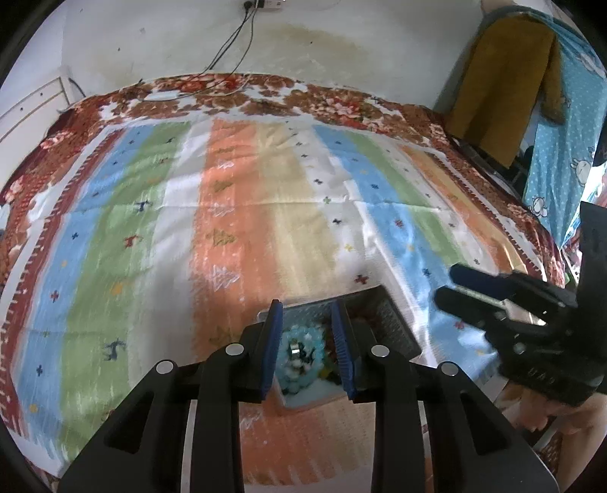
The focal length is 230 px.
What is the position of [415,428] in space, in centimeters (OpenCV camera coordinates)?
(2.8, 4.6, 4.2)

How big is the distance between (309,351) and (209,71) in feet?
3.559

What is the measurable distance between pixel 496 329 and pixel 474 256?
0.447 m

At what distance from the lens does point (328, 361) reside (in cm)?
23.2

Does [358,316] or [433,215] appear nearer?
[358,316]

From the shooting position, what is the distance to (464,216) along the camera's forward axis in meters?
0.553

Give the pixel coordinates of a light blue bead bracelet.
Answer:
[300,352]

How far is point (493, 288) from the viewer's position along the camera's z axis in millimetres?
137

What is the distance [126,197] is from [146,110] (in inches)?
20.58

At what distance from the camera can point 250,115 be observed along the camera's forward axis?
2.101 ft

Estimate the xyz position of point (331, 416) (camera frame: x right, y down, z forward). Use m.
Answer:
(0.023, 0.168, 0.191)

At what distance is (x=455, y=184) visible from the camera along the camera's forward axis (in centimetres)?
70.4

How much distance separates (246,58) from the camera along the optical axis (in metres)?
0.717

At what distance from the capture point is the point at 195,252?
11.27 inches

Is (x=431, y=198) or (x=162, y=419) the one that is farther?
(x=431, y=198)

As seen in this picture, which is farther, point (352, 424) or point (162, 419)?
point (352, 424)

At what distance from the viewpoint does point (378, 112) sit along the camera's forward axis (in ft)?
2.942

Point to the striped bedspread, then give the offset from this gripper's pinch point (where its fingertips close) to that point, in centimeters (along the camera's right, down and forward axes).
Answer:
(235,212), offset (-11.5, -9.6, 22.7)

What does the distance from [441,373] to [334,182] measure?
0.446 meters
